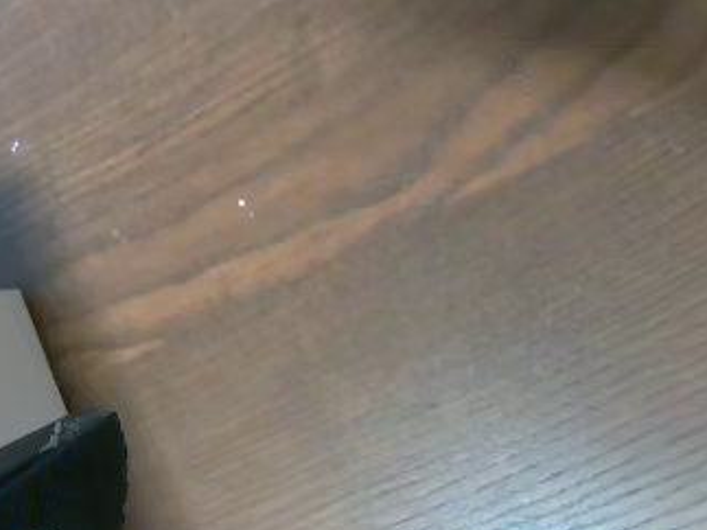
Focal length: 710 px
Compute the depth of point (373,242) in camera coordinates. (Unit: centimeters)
Approximately 28.7 cm
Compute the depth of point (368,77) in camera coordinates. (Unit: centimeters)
Approximately 28.9 cm
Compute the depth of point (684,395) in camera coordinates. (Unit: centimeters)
Approximately 24.2 cm
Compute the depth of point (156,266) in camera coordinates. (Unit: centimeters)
Approximately 32.6 cm
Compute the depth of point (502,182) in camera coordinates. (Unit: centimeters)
Approximately 26.7 cm
